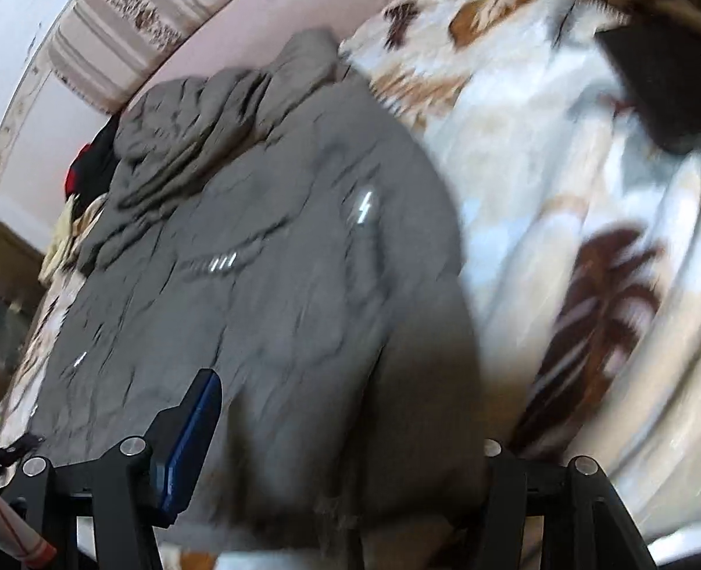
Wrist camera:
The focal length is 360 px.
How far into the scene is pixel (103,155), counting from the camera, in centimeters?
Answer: ~79.0 centimeters
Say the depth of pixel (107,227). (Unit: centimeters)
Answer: ~40.1 centimeters
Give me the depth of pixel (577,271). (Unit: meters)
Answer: ~0.109 meters
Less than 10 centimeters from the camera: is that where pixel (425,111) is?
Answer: nope
